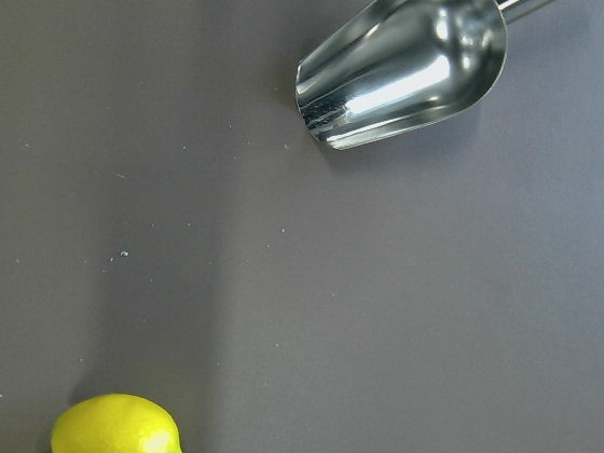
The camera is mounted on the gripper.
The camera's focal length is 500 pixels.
1. What's the camera depth reading for the spot at pixel <526, 5> in centimetres?
32.8 centimetres
2. How far away does the spot at pixel <257, 35> sit from the point where this was shot in centimetres?
37.0 centimetres
3. Is the spot at pixel <296, 33> at less than 80 centimetres from the camera? (yes/no)
yes
4. So how far away from us is the spot at pixel <115, 194> in this picture in centimetres?
37.3 centimetres
5. Say the depth of the spot at pixel <203, 411>. Use centimetres.
38.0 centimetres
6. What's the distance to the spot at pixel <422, 128> from the camera position in centimetres?
37.3 centimetres
7. Report the depth value at the spot at pixel <121, 329>. Use centimetres.
37.7 centimetres
